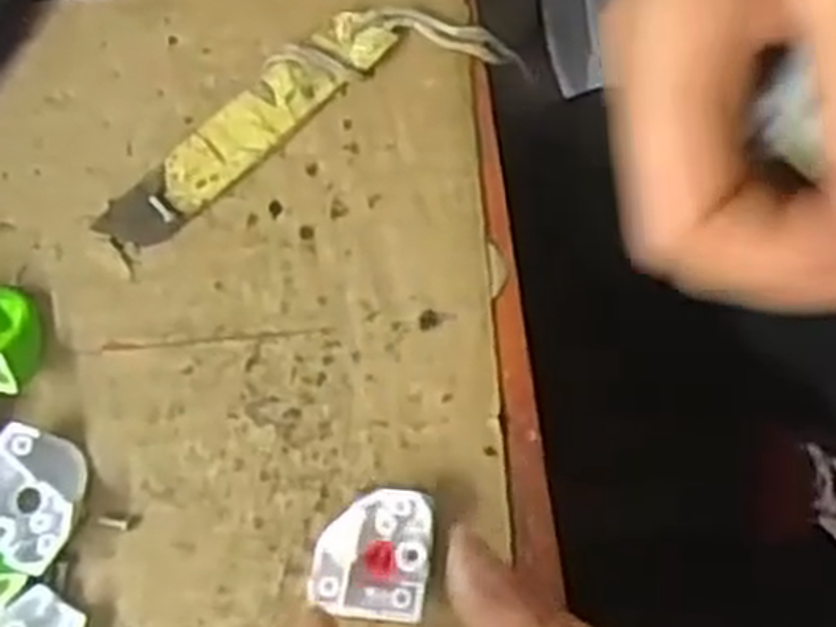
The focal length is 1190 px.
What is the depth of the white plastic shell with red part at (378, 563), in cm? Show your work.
Endpoints: (378, 487), (379, 622)
Physical size ~ 3.6 cm
Apparent size = sqrt((379 - 378)**2 + (622 - 487)**2) = 135 px
Depth = focal length * physical size / apparent size = 1190 * 3.6 / 135 = 31.7 cm
